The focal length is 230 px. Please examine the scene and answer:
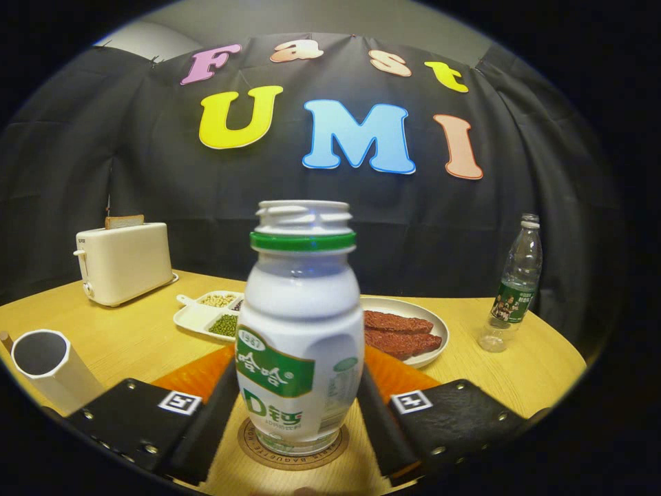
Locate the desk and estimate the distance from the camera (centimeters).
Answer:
(129, 337), 20.8 centimeters

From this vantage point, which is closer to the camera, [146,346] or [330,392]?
[330,392]

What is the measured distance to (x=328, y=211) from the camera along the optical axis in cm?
8.5

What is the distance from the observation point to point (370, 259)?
27.31 inches

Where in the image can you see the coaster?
(294, 463)

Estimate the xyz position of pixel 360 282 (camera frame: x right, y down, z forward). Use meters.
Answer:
(0.097, 0.125, 0.704)

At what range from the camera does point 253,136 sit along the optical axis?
2.205 feet

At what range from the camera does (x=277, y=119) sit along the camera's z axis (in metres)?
0.657

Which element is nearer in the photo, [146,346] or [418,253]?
[146,346]

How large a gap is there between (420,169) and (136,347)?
84.6 cm

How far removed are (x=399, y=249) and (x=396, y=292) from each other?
0.518 feet

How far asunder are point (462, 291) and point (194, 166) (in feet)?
3.649

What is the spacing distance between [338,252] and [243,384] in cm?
8.5

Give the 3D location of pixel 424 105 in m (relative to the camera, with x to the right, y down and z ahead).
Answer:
(0.369, -0.600, 0.614)

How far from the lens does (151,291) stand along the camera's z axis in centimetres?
40.0

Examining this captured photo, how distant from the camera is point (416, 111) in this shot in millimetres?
620

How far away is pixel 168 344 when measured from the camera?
22.7 centimetres

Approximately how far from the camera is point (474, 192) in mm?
643

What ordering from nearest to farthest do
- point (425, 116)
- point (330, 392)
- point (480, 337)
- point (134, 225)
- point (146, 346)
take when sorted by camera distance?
1. point (330, 392)
2. point (146, 346)
3. point (480, 337)
4. point (134, 225)
5. point (425, 116)
